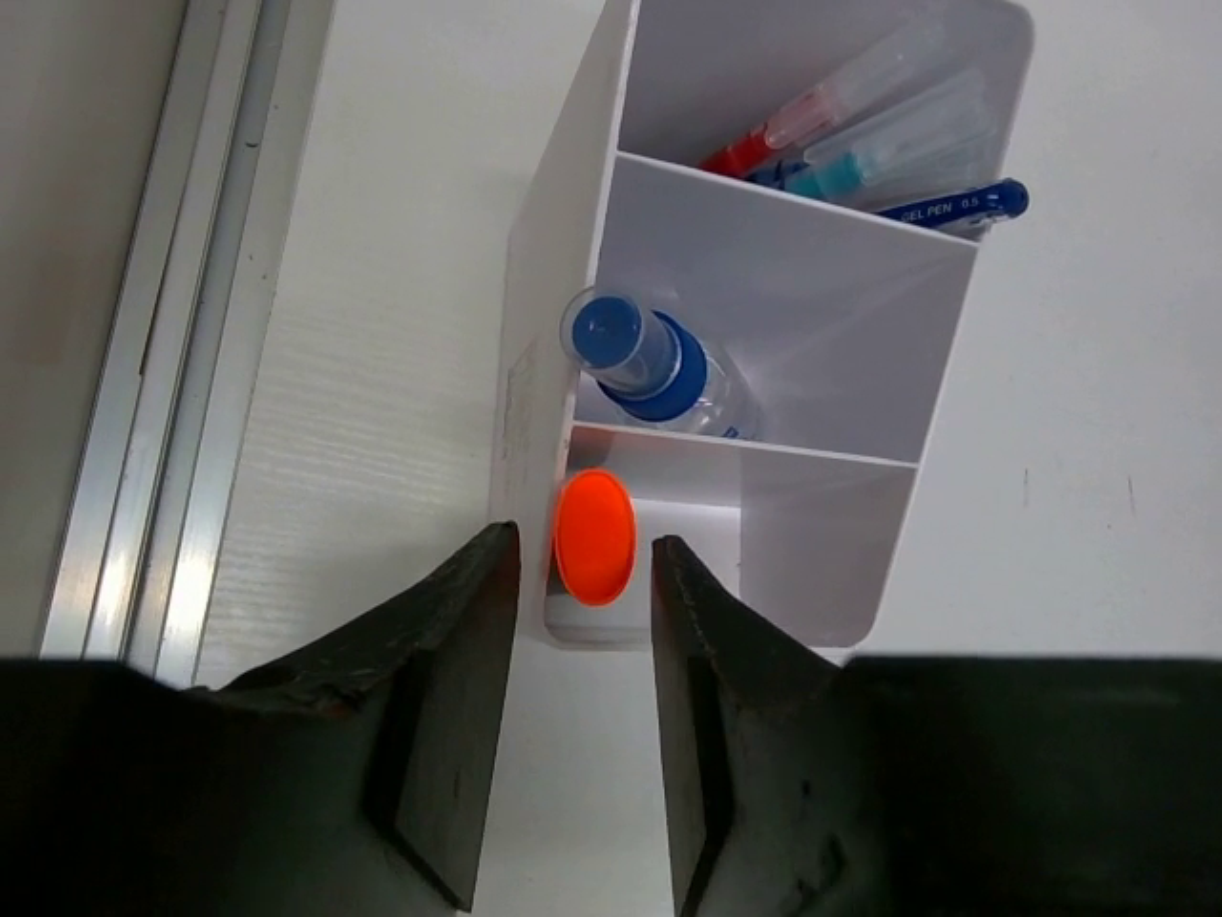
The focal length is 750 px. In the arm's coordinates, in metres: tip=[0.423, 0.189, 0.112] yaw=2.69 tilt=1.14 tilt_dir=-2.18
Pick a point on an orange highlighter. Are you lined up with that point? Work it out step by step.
Orange highlighter: at (596, 520)
Going straight down, the gripper lands at: (580, 549)
Gap right in the picture ≈ 0.000 m
Gap up in the picture ≈ 0.004 m
Picture right, in the arm's axes = (cos(yaw), sin(yaw)) = (cos(2.69), sin(2.69)) = (-0.900, 0.436)
Picture up, in the arm's axes = (-sin(yaw), cos(yaw)) = (-0.436, -0.900)
Move = gap right · picture right + gap up · picture up = 0.000 · (-0.900, 0.436) + 0.004 · (-0.436, -0.900) = (-0.002, -0.004) m
Goal = tip + move = (0.423, 0.189) + (-0.002, -0.004) = (0.421, 0.185) m
Length of the move = √((-0.002)² + (-0.004)²) = 0.004 m
Lined up (within 0.02 m)? 0.004 < 0.02, so yes
